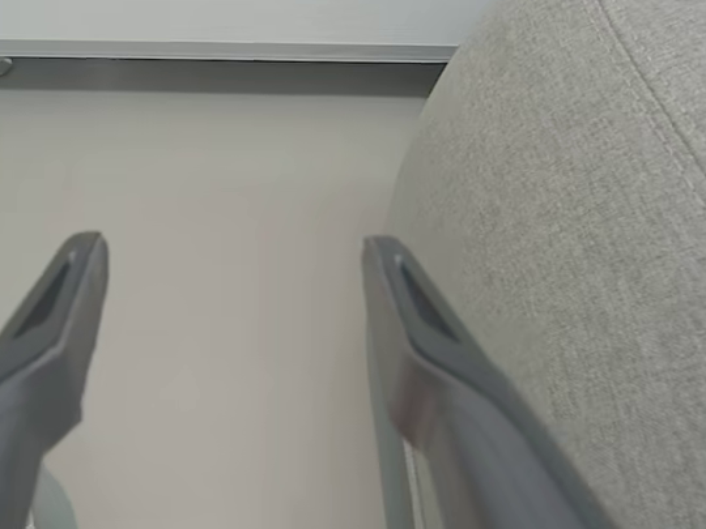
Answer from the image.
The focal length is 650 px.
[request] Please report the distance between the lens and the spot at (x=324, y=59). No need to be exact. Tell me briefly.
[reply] Close to 0.62 meters.
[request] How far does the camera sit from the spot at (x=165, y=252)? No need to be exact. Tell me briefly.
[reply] Estimated at 0.54 meters.
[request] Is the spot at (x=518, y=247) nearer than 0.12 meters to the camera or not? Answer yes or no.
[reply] no
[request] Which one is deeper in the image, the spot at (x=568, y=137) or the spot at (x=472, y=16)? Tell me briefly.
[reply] The spot at (x=472, y=16) is deeper.
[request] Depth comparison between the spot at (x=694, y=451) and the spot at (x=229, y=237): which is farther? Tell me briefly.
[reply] Farther: the spot at (x=229, y=237)
